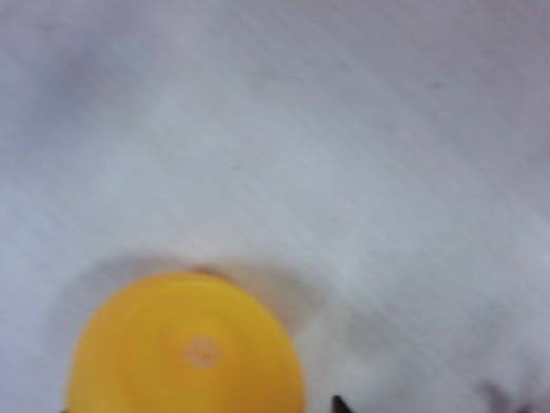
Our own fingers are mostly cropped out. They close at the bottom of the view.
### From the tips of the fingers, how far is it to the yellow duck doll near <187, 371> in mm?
12 mm

